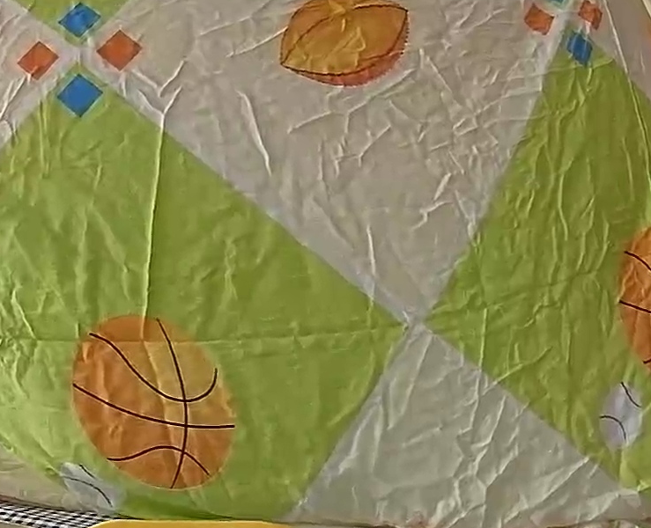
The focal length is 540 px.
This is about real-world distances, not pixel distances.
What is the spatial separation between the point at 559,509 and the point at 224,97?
52.3 cm

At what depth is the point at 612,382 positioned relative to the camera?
50.9 cm

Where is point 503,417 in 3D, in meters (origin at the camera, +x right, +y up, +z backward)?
(0.177, -0.135, -0.492)

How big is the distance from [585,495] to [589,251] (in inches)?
9.74

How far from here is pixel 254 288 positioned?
48.4cm

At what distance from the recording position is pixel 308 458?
46.7cm

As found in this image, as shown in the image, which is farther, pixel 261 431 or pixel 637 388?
pixel 637 388

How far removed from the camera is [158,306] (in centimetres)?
47.1

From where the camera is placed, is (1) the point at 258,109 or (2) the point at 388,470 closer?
(2) the point at 388,470

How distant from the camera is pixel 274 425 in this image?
468mm

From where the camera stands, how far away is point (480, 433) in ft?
1.599

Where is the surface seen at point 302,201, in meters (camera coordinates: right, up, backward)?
(-0.019, 0.057, -0.502)

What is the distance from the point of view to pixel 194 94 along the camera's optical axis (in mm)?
508

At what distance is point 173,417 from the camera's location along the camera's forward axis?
0.458 m

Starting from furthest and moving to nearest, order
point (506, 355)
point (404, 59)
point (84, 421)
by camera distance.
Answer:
point (404, 59) → point (506, 355) → point (84, 421)

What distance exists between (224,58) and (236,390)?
329 mm

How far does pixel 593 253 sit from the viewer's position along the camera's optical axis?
1.736ft

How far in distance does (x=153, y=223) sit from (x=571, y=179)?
1.408 ft

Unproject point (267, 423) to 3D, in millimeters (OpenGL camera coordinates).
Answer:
(-51, -142, -467)

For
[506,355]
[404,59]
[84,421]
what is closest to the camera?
[84,421]

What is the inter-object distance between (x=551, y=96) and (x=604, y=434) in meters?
0.357

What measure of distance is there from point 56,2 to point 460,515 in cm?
68.4

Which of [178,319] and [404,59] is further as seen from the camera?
[404,59]
